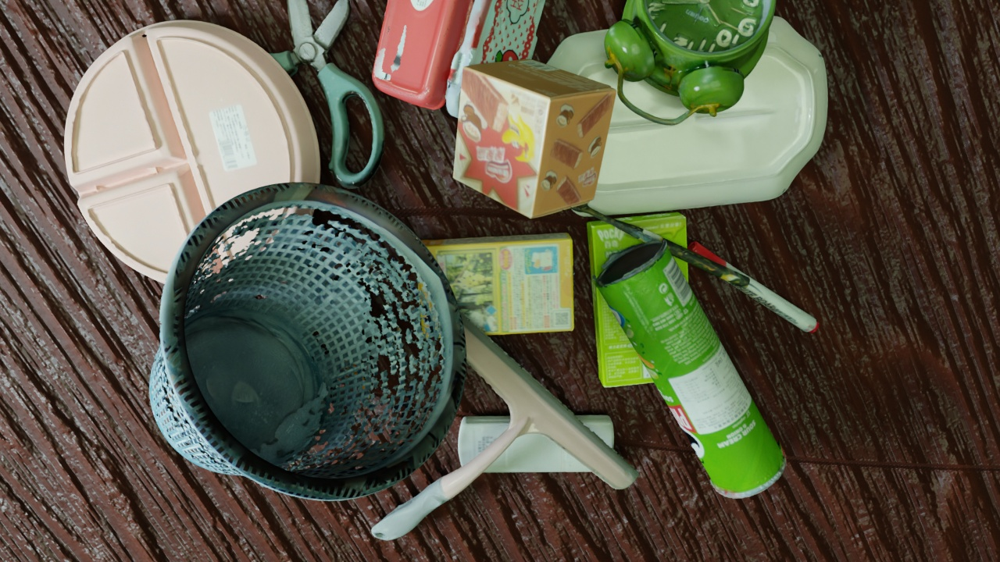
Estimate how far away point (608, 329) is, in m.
0.646
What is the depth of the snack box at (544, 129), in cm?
56.6
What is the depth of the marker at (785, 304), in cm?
66.2
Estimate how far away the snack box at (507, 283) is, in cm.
65.1
